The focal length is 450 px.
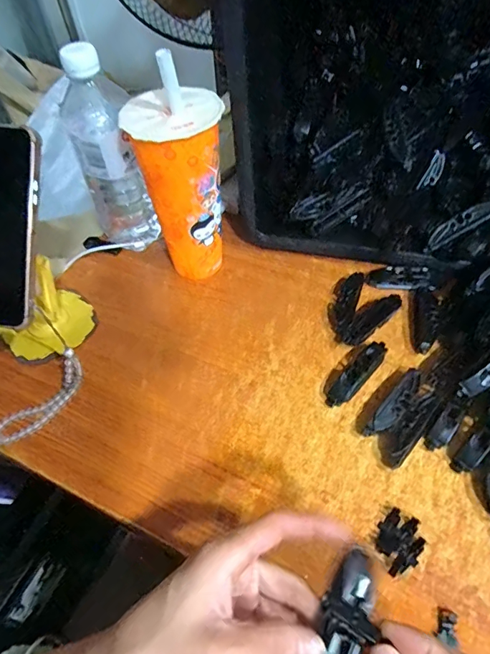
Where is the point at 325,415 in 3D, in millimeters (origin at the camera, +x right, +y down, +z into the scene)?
(71, 78, 395)

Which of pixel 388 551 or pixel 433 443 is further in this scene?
pixel 433 443

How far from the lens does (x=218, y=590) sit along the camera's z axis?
8.94 inches

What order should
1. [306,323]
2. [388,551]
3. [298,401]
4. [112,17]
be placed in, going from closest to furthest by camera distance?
[388,551], [298,401], [306,323], [112,17]

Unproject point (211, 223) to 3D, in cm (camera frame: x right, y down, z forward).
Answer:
(-3.4, -10.5, 45.6)

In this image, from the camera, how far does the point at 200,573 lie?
229mm

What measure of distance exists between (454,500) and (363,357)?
0.442ft

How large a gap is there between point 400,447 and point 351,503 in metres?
0.06

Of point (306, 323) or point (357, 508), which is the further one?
point (306, 323)

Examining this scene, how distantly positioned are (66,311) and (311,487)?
31.3 centimetres

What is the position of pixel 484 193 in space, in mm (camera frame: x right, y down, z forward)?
(244, -136, 456)

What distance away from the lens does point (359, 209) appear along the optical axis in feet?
1.60

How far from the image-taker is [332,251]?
510 millimetres

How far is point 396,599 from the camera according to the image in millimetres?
306

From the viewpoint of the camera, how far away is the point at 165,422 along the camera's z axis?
1.322 ft

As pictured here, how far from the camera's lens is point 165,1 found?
603 mm

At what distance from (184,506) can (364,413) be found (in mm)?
172

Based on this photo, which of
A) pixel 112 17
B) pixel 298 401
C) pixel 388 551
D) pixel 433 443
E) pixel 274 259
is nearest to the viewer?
pixel 388 551

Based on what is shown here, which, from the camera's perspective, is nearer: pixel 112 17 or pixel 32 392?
pixel 32 392

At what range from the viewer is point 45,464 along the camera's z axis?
38.7cm

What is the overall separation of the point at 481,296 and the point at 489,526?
7.73 inches

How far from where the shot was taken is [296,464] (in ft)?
1.21

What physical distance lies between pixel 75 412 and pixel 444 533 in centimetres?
32.3
